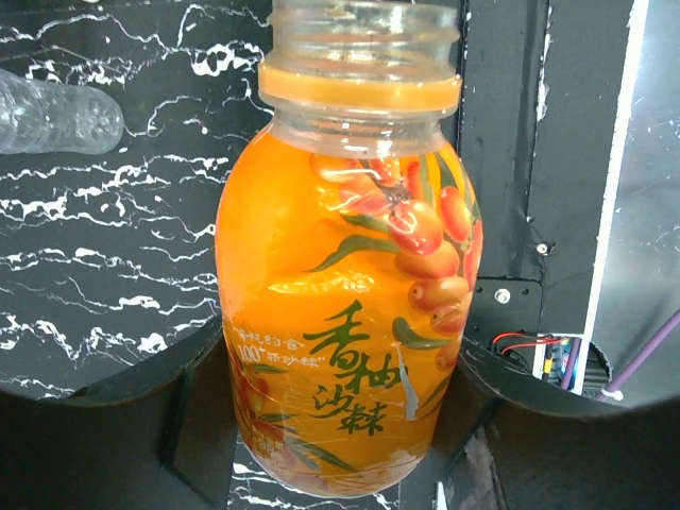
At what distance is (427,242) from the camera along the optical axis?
0.078m

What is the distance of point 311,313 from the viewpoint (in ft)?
0.267

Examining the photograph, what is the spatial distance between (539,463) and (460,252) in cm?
3.9

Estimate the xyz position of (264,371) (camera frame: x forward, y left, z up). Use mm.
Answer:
(92, 17, -25)

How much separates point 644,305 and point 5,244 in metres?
0.683

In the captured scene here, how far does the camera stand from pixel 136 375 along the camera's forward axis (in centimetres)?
8.3

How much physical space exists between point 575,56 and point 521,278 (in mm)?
185

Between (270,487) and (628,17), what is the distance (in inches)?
23.28

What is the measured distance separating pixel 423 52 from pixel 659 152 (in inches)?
13.92

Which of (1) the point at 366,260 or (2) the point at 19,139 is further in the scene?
(2) the point at 19,139

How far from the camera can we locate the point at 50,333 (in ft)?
1.683

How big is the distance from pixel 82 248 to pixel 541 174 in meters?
0.483

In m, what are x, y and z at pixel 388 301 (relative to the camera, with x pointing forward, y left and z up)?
(0.082, -0.009, -0.008)

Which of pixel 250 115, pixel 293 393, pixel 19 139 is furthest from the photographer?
pixel 250 115

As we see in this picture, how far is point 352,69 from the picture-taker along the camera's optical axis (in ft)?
0.228

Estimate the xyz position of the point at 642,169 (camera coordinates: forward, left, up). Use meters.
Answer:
(0.333, -0.244, 0.073)

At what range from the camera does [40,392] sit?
546mm

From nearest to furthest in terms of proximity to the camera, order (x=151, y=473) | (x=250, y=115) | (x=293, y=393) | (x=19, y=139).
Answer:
1. (x=151, y=473)
2. (x=293, y=393)
3. (x=19, y=139)
4. (x=250, y=115)

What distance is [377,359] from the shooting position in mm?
86

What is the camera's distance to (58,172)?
1.465 feet

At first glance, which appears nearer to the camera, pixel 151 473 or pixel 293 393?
pixel 151 473

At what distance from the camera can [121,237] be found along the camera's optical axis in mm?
453

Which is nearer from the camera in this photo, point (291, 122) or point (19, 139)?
point (291, 122)
